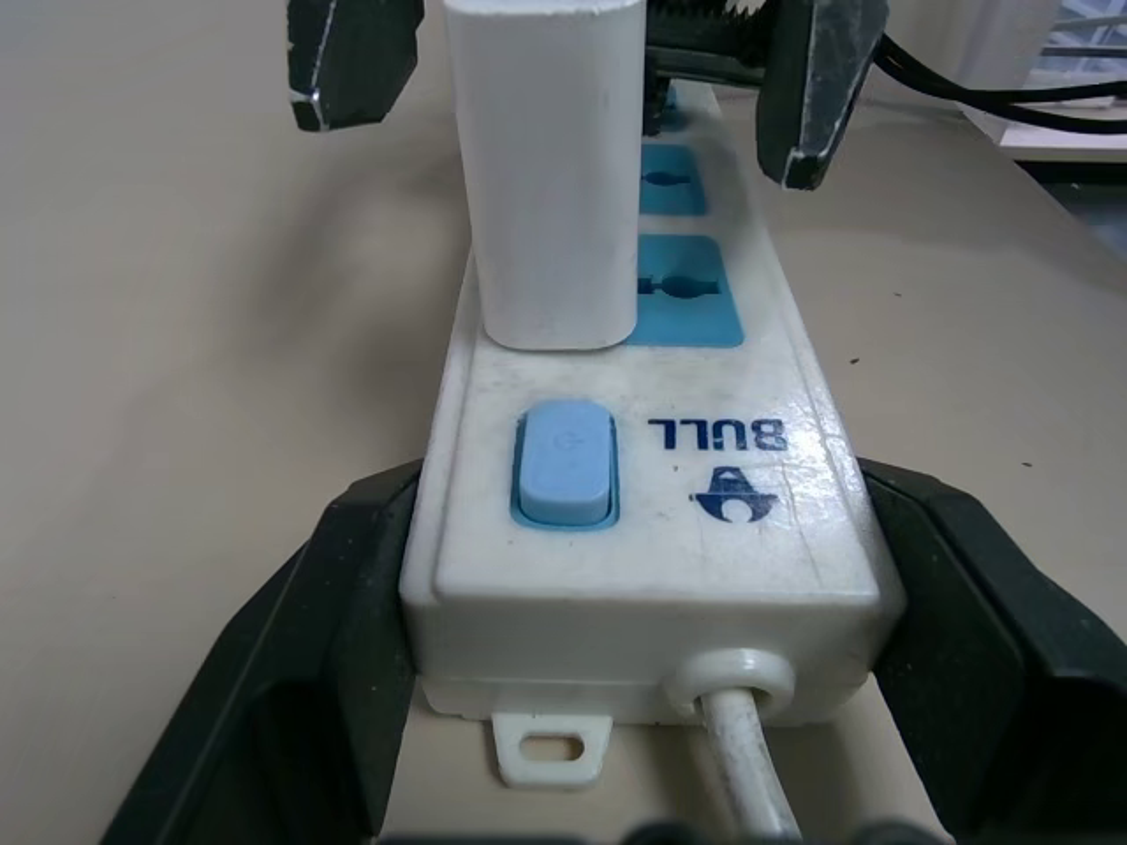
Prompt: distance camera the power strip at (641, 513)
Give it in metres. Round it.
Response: 0.08 metres.

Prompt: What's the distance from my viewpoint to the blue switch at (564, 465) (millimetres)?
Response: 84 millimetres.

